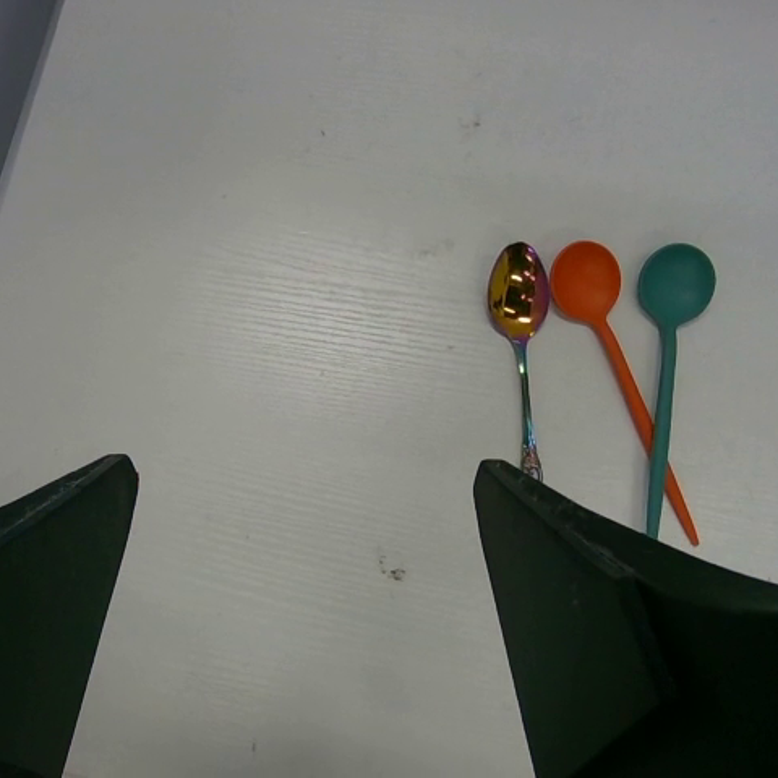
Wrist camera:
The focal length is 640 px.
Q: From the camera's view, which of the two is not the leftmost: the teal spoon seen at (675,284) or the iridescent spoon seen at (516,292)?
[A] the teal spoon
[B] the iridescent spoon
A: A
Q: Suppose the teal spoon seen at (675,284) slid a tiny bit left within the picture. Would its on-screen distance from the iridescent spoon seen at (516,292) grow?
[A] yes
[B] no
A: B
